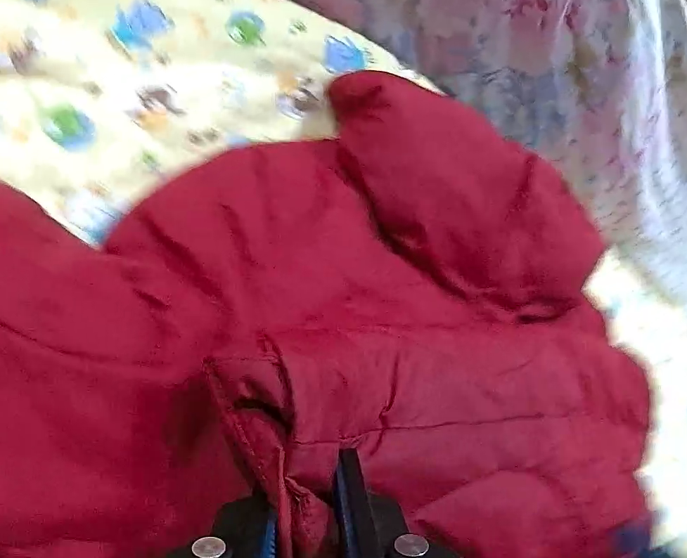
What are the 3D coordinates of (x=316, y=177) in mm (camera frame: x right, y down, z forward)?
(-15, -58, 247)

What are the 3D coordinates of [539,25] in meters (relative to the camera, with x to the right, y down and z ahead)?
(0.173, -0.227, 0.310)

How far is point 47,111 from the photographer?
195mm

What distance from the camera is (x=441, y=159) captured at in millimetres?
251

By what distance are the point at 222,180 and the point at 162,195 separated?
31 millimetres

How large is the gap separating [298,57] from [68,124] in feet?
0.518

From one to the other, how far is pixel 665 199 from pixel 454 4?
425 millimetres

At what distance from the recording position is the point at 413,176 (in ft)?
0.826

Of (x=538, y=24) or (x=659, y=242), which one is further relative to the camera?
(x=659, y=242)

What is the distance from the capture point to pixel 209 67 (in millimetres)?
249

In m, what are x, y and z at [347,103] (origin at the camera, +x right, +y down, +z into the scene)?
(0.004, -0.115, 0.273)

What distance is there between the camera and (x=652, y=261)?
584mm

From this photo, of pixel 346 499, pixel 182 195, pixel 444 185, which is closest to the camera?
pixel 346 499

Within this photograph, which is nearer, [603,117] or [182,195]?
[182,195]

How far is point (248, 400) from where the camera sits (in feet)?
0.383

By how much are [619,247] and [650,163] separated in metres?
0.145

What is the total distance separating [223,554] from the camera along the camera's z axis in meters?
0.066

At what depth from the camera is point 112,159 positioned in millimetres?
209

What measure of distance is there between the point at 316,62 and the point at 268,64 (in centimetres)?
3.7

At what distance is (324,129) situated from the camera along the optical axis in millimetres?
296

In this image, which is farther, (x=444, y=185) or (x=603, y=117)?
(x=603, y=117)

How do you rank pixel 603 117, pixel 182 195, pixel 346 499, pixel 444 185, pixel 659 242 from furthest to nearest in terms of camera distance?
pixel 659 242 → pixel 603 117 → pixel 444 185 → pixel 182 195 → pixel 346 499

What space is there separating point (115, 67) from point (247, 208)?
13.2cm
